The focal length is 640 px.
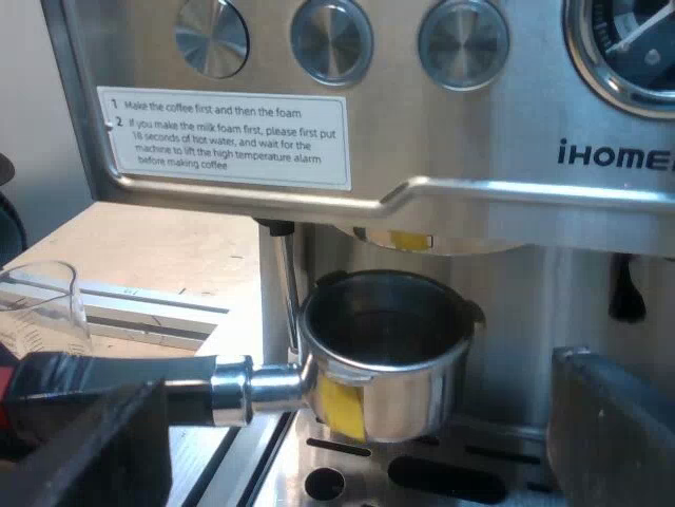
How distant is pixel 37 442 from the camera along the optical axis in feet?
0.75

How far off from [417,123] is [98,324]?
0.42 meters

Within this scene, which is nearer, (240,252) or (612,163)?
(612,163)

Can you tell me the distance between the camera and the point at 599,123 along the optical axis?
0.472 ft

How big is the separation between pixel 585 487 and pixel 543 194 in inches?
3.00

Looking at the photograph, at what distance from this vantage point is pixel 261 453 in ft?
1.09

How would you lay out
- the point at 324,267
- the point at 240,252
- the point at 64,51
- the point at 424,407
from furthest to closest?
1. the point at 240,252
2. the point at 324,267
3. the point at 424,407
4. the point at 64,51

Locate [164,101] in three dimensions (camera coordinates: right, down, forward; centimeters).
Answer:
(-4.8, -4.3, 17.1)

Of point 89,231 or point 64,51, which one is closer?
point 64,51

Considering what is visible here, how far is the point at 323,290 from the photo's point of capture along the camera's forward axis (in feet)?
0.77

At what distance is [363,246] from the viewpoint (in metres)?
0.31

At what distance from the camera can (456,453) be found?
32.5 cm

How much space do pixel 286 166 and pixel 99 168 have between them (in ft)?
0.19

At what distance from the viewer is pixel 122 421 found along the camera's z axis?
0.281 feet

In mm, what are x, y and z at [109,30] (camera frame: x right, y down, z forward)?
(-60, -60, 165)

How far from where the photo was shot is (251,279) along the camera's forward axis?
58.3 cm

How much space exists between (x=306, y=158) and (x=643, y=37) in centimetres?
8.2

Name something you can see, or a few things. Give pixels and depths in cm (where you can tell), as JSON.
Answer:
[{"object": "espresso machine", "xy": [506, 218], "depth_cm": 16.1}, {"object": "white label", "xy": [227, 137], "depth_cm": 17.1}, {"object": "holder", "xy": [407, 364]}]
